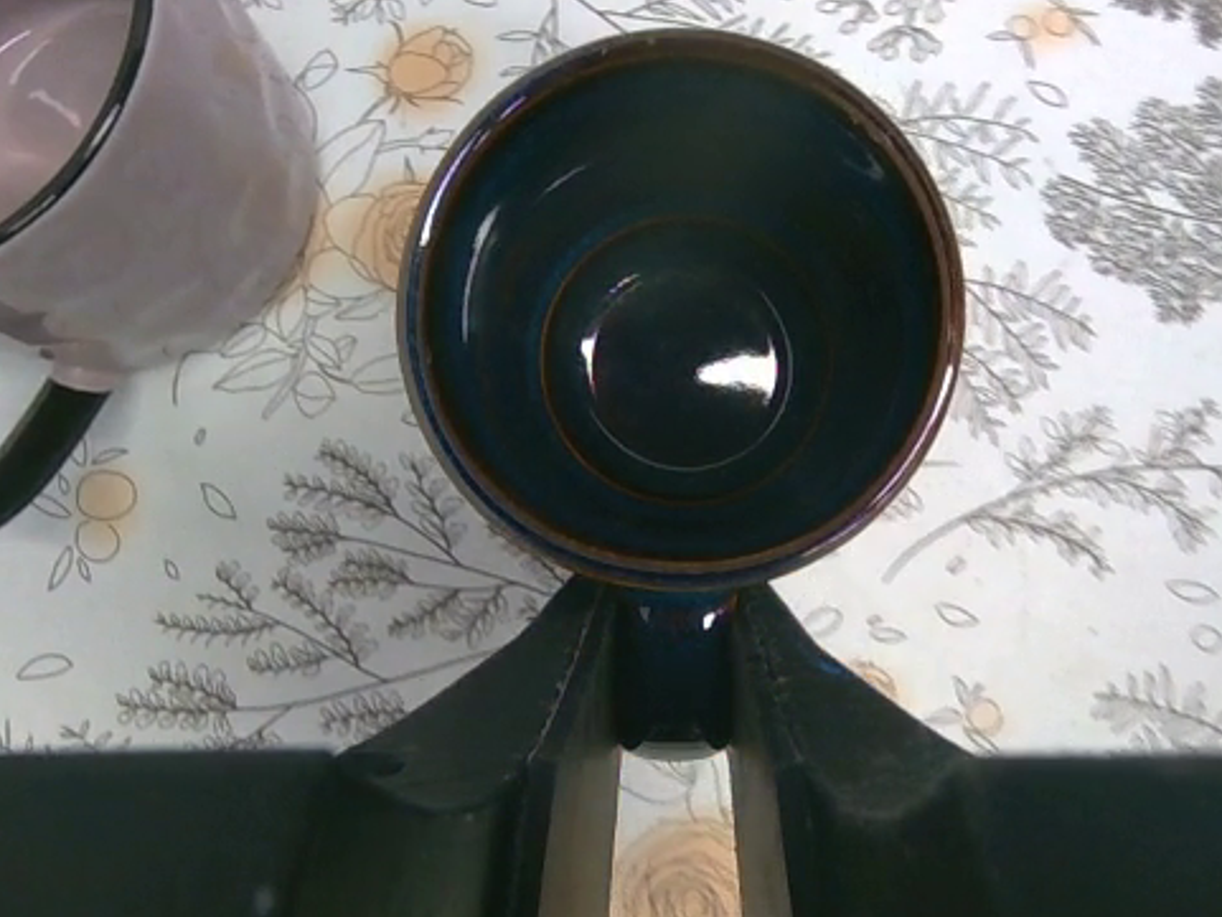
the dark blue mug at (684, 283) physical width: 0.06 meters
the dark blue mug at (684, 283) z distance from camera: 0.15 meters
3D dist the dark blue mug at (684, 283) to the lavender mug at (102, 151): 0.08 meters
